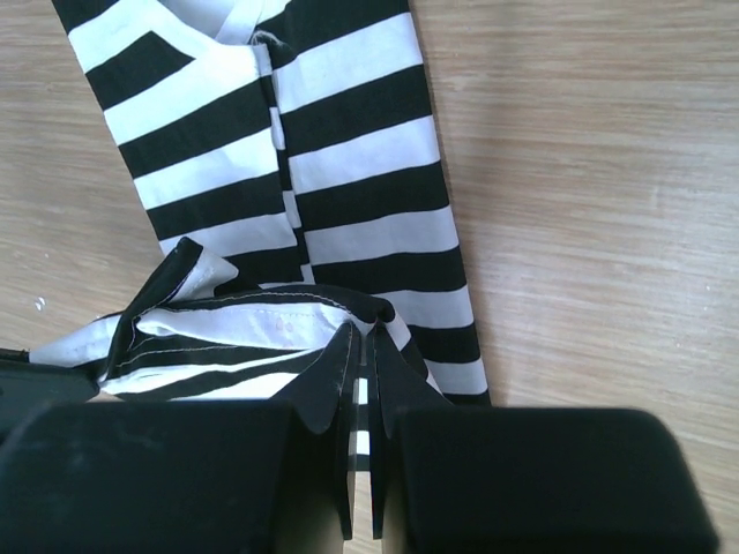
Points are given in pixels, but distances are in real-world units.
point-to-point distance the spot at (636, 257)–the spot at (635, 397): 2.6 inches.
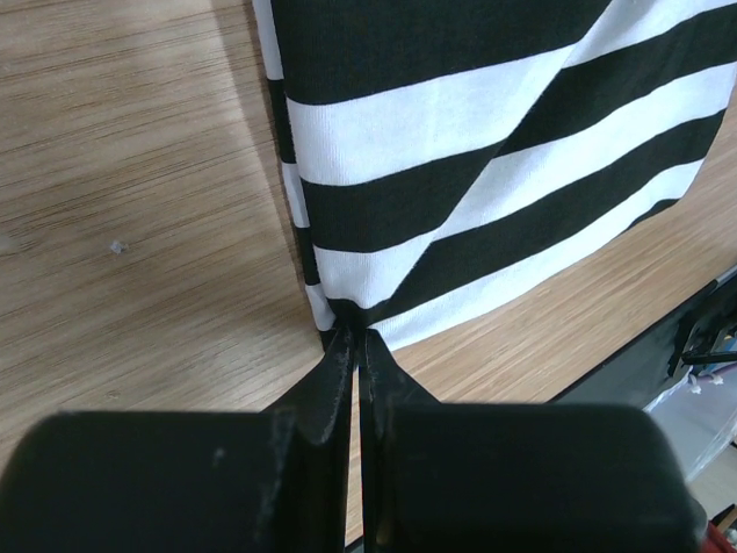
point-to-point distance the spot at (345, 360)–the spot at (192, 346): 1.8 inches.
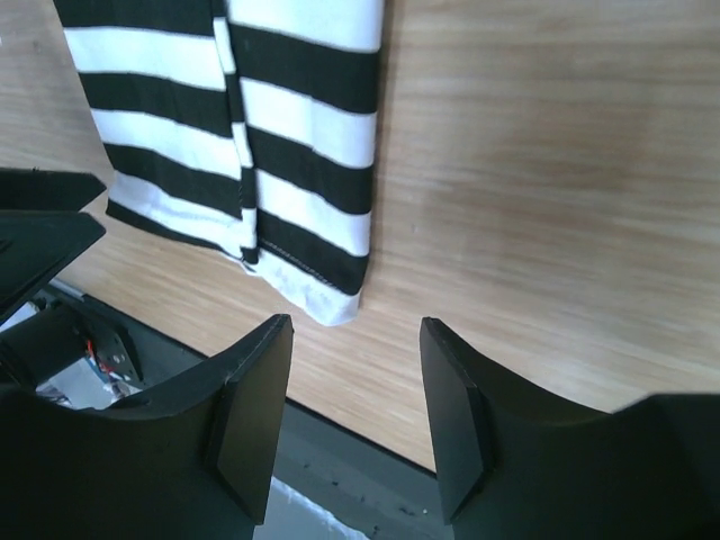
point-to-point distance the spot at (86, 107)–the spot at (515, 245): 10.1 inches.
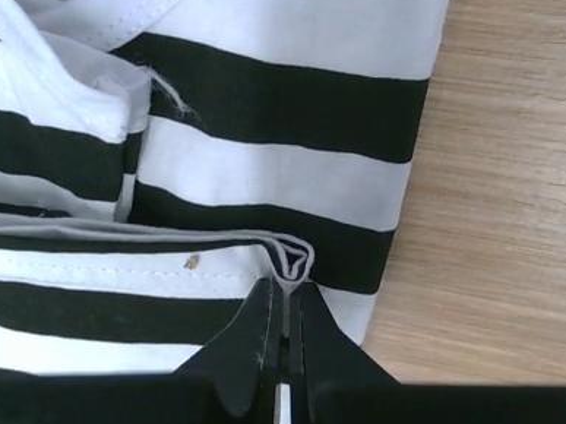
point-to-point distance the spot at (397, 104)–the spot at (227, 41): 1.6 inches.
